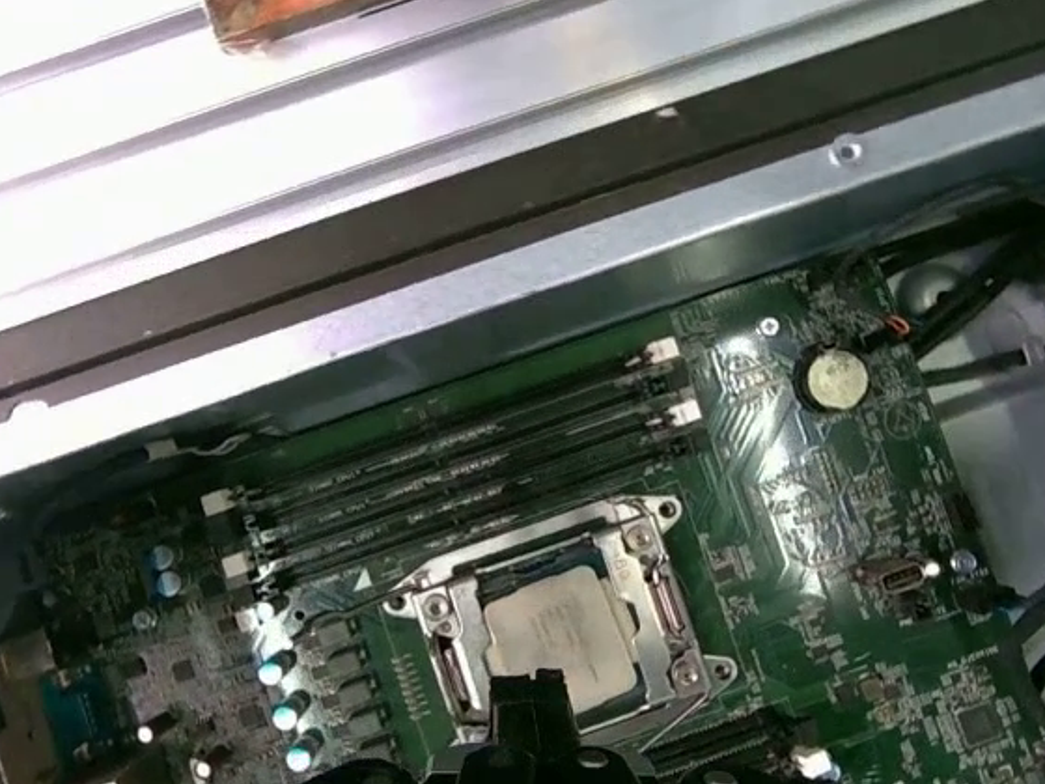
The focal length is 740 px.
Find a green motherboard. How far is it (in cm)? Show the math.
Pixel: (820, 549)
Edge pixels: (45, 550), (986, 564)
Apparent span = √((986 − 45)² + (564 − 550)²) = 941 px
True span ≈ 31.3 cm
Distance = focal length × true span ÷ apparent span = 740 × 31.3 ÷ 941 = 24.6 cm
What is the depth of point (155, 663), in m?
0.24
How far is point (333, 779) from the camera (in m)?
0.11
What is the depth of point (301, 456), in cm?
24.5
